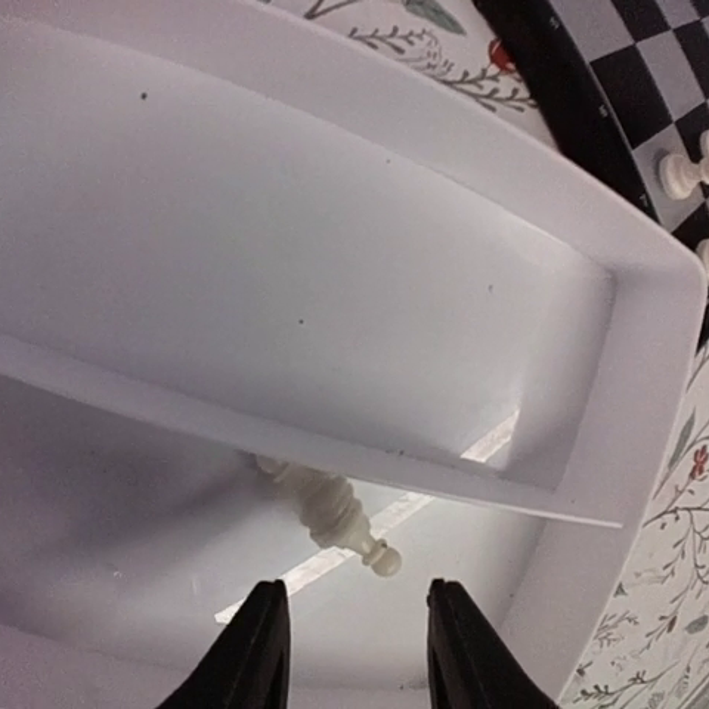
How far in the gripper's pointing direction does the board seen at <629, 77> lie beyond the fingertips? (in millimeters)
100 mm

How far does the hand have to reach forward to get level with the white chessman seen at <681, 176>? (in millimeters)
85 mm

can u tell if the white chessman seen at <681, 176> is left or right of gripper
right

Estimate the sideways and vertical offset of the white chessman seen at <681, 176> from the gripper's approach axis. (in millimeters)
106 mm to the right; 79 mm up

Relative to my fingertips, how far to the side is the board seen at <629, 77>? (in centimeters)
9.1 cm to the right

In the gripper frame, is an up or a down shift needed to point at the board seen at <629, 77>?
up

